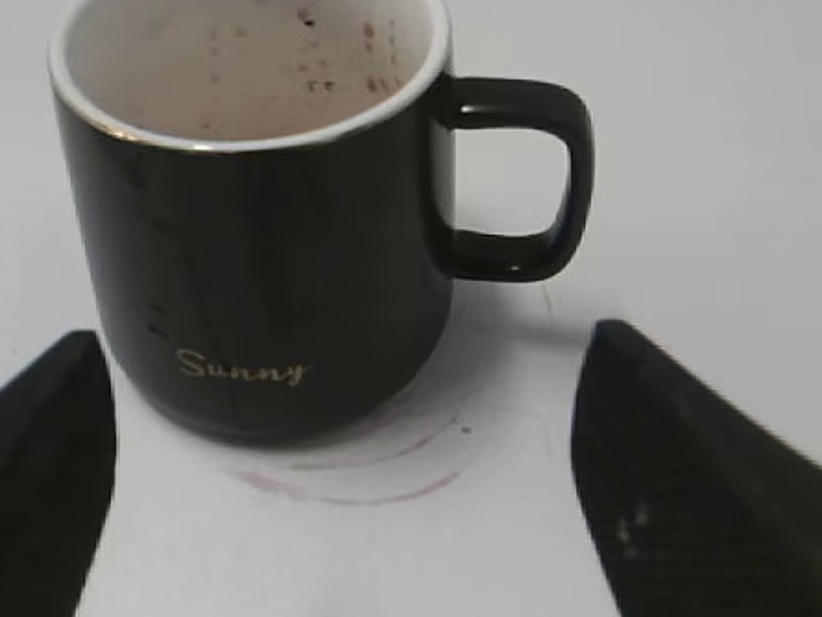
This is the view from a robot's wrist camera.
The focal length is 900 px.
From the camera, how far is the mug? 16.2 centimeters
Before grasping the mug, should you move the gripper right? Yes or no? no
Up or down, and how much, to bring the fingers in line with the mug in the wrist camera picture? 0.7 centimeters up
